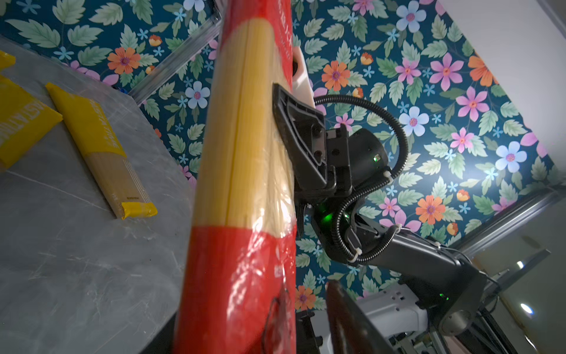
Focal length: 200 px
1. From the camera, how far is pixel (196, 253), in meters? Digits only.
0.063
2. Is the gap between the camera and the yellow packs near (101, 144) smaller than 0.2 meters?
no
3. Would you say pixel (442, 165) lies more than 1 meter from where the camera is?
no
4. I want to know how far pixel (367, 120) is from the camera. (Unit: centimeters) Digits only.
63.6
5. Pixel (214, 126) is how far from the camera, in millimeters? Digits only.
80
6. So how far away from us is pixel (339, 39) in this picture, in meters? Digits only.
0.628
